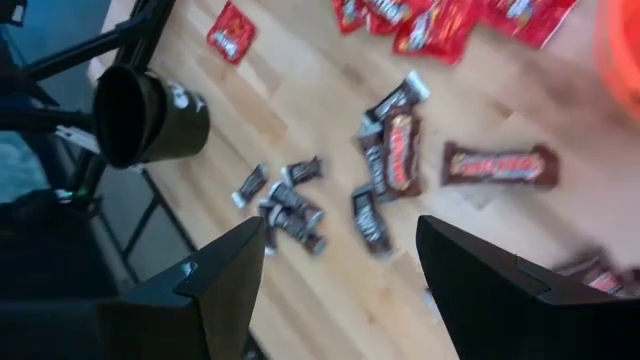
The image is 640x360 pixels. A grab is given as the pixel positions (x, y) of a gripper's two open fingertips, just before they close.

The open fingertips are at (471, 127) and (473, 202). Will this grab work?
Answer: Yes

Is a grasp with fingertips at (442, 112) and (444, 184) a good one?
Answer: No

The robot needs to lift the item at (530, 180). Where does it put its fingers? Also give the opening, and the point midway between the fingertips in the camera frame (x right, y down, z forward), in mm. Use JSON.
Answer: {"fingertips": [[495, 193], [496, 140]], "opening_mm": 50, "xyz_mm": [165, -10, 300]}

